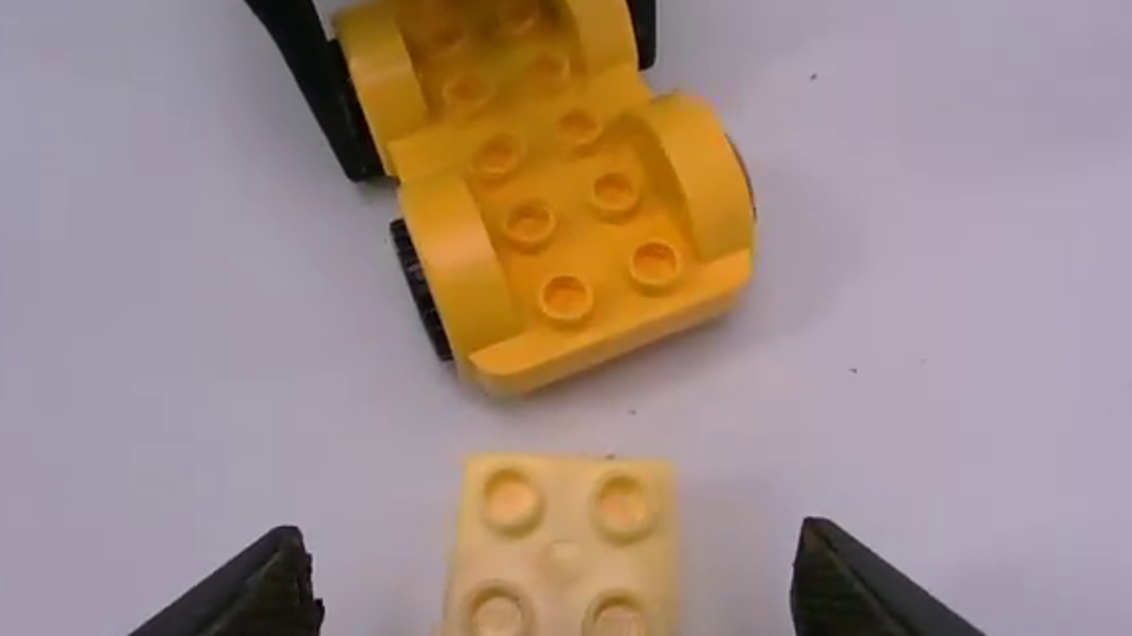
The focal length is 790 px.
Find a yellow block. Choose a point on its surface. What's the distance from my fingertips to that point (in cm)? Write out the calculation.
Where the fingertips would meet: at (554, 566), depth ≈ 9.5 cm
Yellow block: at (561, 601), depth ≈ 10.8 cm
Forward = object depth - fingertip depth = 10.8 - 9.5 = 1.3 cm
Right of the fingertips ≈ 0.1 cm
Down from the fingertips ≈ 0.9 cm
Total distance = √(forward² + right² + down²) = √(1.3² + 0.1² + 0.9²) = 1.6 cm
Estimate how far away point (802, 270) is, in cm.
15.7
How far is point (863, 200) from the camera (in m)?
0.166
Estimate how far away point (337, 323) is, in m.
0.154
